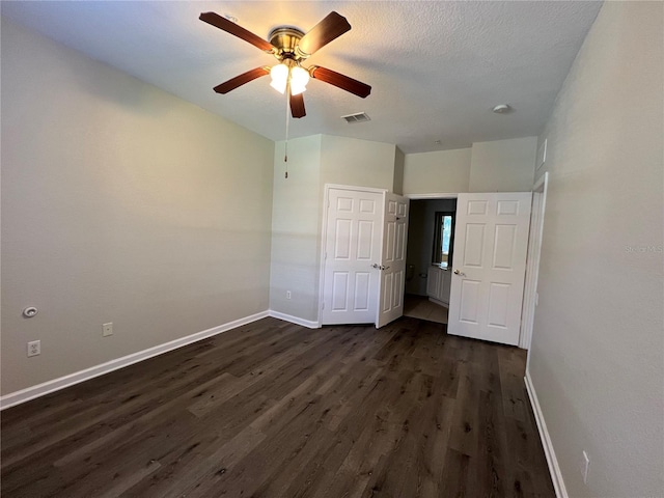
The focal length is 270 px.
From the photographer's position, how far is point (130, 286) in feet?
8.86

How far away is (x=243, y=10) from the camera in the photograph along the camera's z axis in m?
1.69

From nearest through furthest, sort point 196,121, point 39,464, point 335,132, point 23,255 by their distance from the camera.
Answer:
1. point 39,464
2. point 23,255
3. point 196,121
4. point 335,132

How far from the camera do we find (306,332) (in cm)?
379

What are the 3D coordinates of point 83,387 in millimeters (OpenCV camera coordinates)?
(-2111, 1177, 2326)

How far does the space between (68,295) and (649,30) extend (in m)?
3.83

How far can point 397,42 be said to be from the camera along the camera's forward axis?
6.18 feet

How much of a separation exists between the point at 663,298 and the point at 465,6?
5.64ft

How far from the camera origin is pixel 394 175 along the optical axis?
168 inches

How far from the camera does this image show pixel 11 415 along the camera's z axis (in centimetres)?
195

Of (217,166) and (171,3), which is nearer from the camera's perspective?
(171,3)

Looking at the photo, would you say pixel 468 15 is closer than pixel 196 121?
Yes

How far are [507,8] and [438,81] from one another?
2.61 feet

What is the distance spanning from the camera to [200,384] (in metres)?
2.47

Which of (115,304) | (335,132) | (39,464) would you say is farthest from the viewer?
(335,132)

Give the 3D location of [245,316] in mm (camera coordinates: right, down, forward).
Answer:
(-1273, 999, 4023)

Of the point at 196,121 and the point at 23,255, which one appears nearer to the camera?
the point at 23,255

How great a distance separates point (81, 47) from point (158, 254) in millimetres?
1827

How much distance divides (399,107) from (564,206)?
5.85 feet

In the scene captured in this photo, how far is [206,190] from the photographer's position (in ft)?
10.9

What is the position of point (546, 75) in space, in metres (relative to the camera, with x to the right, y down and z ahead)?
(1.69, -1.37, 2.16)

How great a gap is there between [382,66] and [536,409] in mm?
3000

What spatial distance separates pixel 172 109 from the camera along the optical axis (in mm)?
2895
